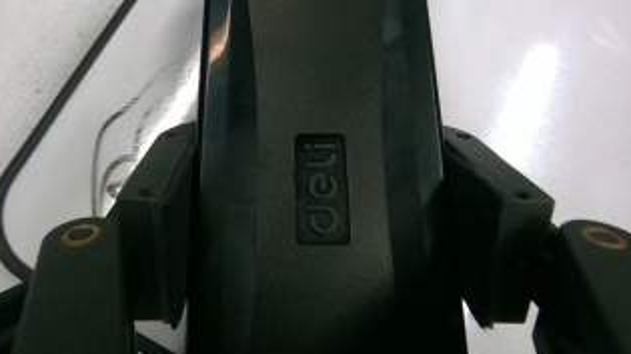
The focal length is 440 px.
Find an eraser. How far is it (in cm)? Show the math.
Pixel: (315, 137)
Edge pixels: (201, 146), (439, 146)
Size in the image = 439 − 201 = 238 px
Real size ≈ 4.3 cm
Depth = focal length × real size ÷ size in the image = 440 × 4.3 ÷ 238 = 7.9 cm
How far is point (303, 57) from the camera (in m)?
0.08
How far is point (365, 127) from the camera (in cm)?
7.9
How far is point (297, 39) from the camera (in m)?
0.09
